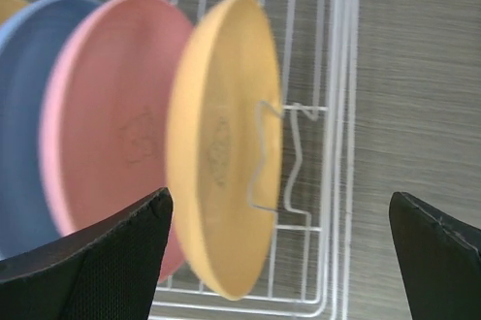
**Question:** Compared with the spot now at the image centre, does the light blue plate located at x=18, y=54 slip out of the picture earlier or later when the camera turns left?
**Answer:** Later.

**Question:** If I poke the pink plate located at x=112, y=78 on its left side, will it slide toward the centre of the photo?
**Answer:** Yes.

